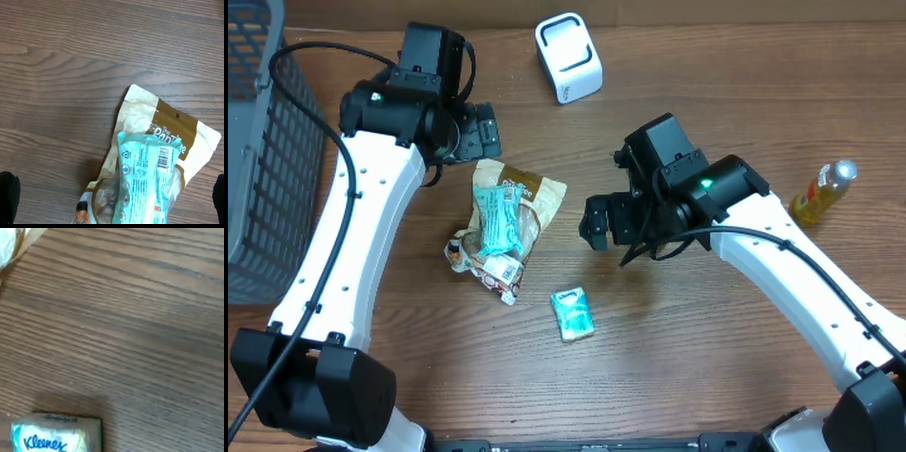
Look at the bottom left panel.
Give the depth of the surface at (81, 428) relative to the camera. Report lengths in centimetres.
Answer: approximately 23.5 cm
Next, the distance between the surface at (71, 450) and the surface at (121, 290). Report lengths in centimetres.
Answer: approximately 9.8 cm
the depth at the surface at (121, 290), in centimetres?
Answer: approximately 23.3 cm
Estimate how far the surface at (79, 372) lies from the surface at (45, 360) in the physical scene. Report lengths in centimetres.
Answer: approximately 2.5 cm
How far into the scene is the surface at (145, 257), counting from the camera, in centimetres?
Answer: approximately 22.5 cm
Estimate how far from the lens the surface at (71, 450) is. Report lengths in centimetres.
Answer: approximately 23.1 cm
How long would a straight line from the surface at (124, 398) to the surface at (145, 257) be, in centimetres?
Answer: approximately 8.6 cm
